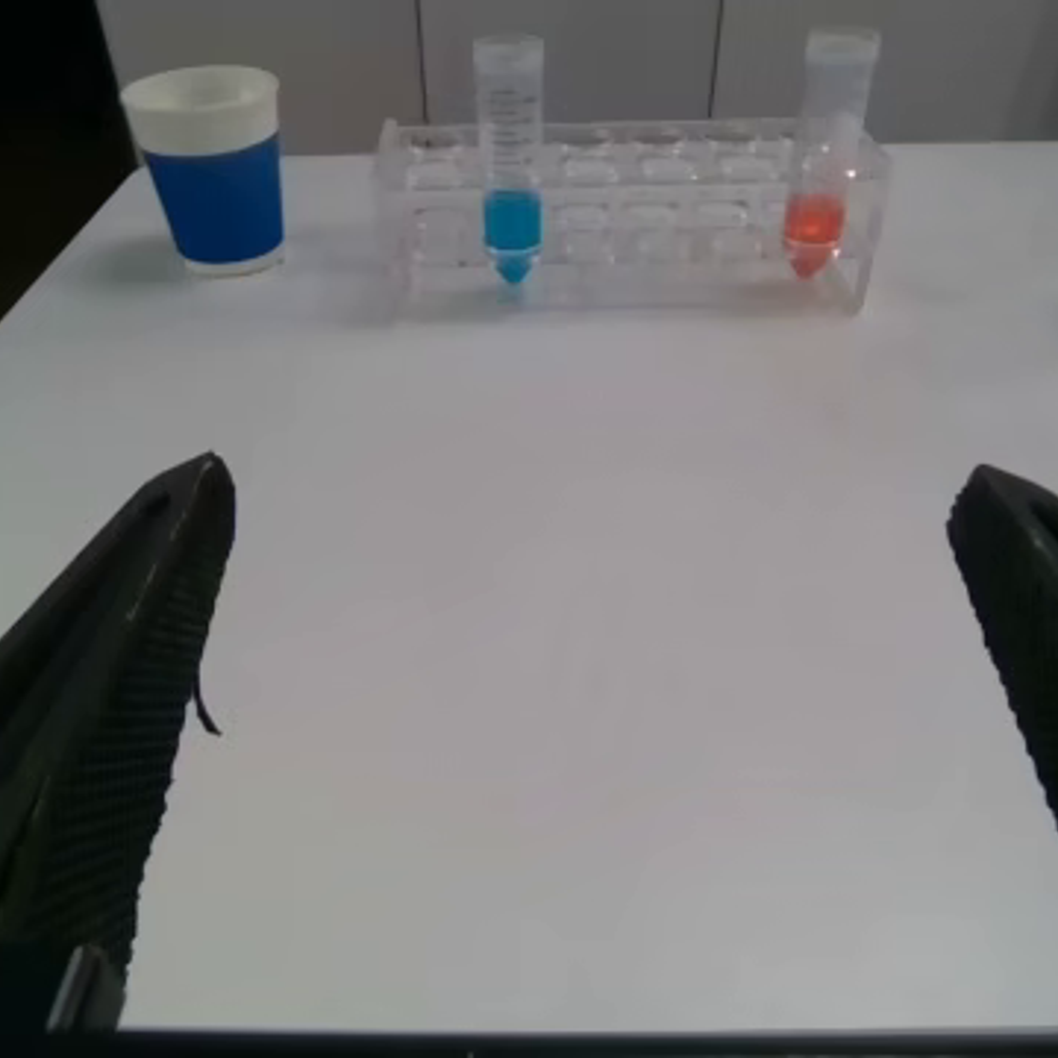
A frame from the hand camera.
Longest side of the white-and-blue paper cup at (236,224) — how long? Use cm. Number only.
10.6
I'm about to grab the white-and-blue paper cup at (236,224). How wide is it? Use cm. Number only.
6.3
